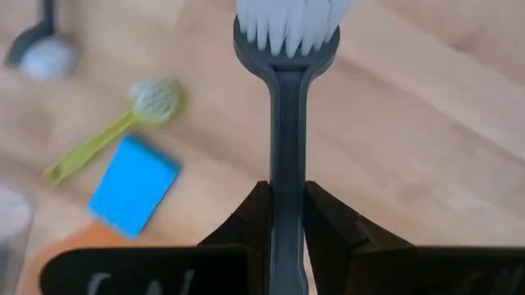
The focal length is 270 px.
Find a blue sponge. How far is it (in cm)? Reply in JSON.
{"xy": [141, 173], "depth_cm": 26.6}
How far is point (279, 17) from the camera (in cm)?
8.4
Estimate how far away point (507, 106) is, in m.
0.22
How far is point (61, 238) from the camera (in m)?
0.33
